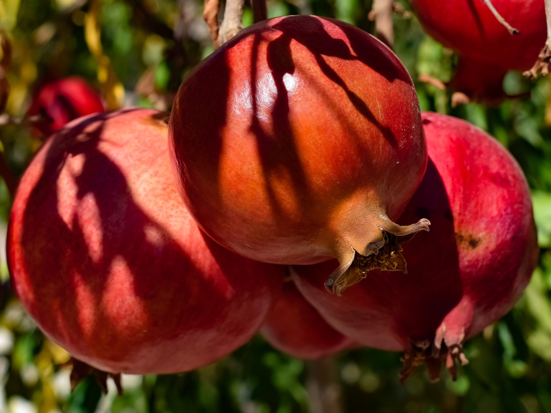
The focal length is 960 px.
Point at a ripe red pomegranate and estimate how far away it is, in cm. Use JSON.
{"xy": [301, 145], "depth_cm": 31.5}
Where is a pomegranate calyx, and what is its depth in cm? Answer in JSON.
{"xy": [376, 256], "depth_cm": 32.8}
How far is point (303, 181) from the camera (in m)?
0.32
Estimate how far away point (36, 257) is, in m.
0.38
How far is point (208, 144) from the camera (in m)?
0.32
